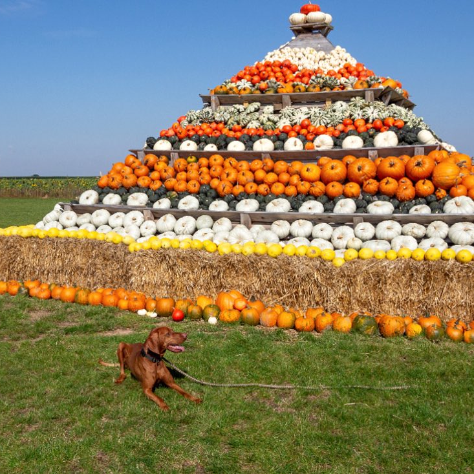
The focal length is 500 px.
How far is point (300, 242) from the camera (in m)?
8.85
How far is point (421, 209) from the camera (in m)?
8.77
